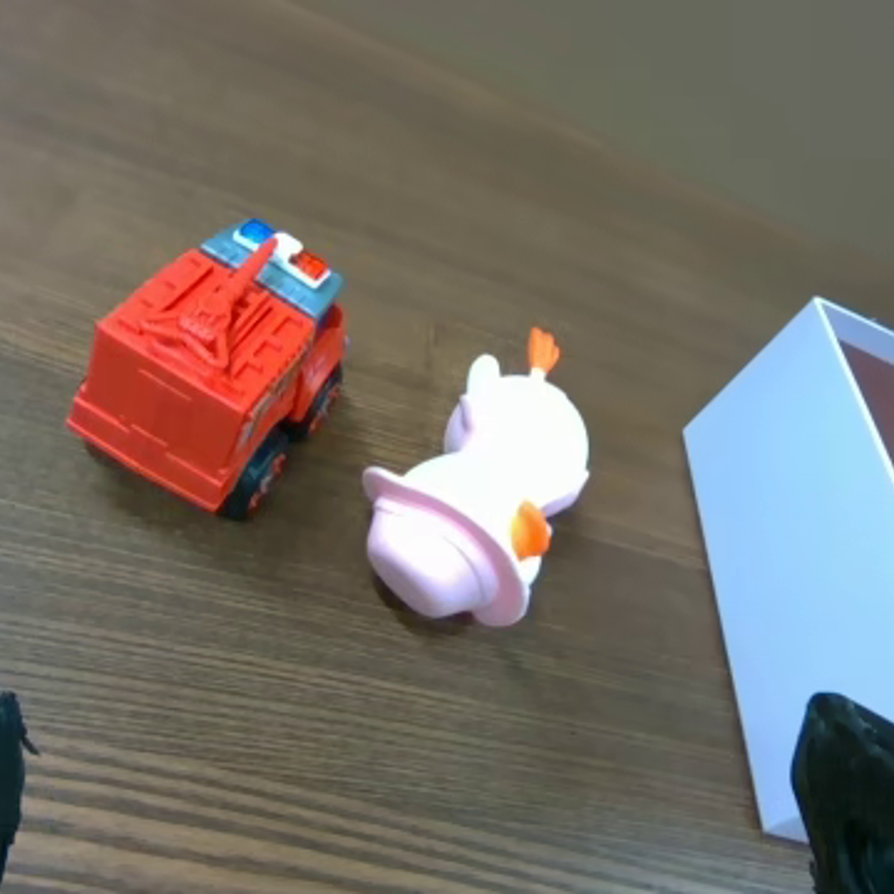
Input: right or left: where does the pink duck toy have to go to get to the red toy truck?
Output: left
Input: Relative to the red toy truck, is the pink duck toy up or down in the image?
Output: down
